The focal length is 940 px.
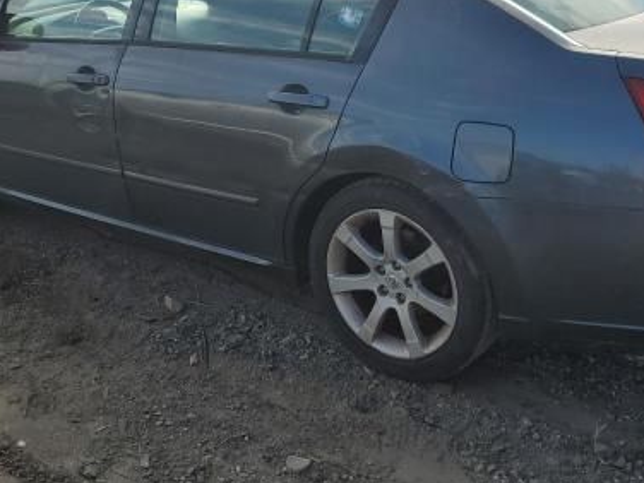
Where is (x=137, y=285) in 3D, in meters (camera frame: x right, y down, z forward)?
(-0.79, 0.19, 4.09)

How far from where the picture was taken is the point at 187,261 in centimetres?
426

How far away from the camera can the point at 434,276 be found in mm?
3104

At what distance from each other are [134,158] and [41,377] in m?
0.91

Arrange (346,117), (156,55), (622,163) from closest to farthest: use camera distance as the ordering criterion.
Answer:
1. (622,163)
2. (346,117)
3. (156,55)

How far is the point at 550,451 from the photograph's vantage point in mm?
2848

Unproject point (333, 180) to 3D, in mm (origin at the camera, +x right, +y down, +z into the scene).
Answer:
(38, -206, 3166)

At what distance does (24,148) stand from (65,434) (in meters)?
1.62

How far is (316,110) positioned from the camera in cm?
312

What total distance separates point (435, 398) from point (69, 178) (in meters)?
1.91

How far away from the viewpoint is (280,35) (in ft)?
10.8

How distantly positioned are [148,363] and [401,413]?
978 mm

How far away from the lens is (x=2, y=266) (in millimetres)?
4356

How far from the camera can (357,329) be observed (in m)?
3.29

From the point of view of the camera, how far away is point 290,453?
2.93 metres

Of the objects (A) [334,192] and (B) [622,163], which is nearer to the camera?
(B) [622,163]

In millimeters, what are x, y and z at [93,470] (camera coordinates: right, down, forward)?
(-683, 682, 2874)

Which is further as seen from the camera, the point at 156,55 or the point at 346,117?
the point at 156,55

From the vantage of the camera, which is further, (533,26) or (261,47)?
(261,47)

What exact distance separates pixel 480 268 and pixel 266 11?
1237 millimetres

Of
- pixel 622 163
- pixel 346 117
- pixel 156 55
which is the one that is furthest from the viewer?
pixel 156 55

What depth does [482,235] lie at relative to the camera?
2844mm

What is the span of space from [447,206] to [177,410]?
3.72 ft
